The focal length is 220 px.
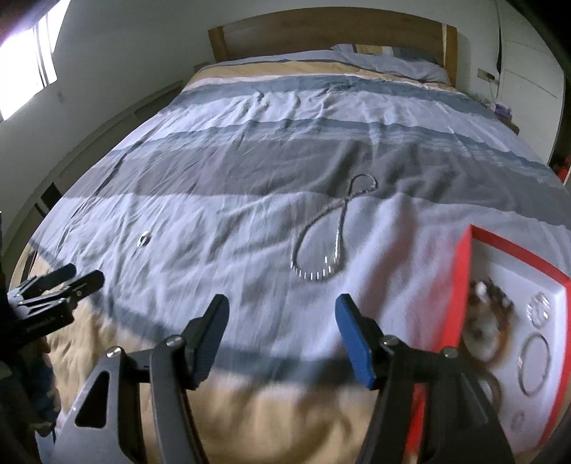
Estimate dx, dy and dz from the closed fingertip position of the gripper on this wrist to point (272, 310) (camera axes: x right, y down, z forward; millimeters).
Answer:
(-9, 22, 48)

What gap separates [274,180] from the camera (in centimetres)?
28.7

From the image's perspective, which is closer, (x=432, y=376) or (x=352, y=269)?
(x=432, y=376)

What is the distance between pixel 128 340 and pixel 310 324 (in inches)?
7.37

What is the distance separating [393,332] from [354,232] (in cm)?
10.9

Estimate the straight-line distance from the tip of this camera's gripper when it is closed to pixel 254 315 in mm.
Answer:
58

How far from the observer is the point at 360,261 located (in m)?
0.19

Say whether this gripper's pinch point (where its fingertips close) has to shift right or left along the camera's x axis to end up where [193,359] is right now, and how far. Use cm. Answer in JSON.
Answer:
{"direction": "left", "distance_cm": 3.2}

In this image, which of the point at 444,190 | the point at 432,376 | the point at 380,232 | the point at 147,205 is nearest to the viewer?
the point at 432,376

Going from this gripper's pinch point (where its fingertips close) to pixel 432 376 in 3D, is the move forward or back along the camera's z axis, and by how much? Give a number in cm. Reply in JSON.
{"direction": "back", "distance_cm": 7.7}

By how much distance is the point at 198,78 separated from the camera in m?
1.02

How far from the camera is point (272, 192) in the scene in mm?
271

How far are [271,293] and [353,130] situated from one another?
0.35m

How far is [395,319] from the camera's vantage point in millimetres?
152

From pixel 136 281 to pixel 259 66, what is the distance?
129.9cm

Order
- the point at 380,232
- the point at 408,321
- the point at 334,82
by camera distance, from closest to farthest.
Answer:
the point at 408,321
the point at 380,232
the point at 334,82

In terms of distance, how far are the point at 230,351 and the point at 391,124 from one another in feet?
1.61

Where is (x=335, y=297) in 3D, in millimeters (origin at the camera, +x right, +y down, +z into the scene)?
(45, 49, 177)

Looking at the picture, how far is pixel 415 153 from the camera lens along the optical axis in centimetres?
29.4

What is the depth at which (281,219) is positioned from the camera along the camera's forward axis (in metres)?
0.24

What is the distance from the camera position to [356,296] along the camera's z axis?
16.7 cm

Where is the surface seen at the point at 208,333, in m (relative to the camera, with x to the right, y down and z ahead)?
(-0.031, 0.039, 0.083)

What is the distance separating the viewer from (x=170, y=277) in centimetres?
21.4

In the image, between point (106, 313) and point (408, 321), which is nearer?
point (408, 321)

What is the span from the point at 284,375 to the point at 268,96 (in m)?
0.76

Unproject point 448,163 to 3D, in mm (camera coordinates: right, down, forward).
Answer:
(277, -128, 269)
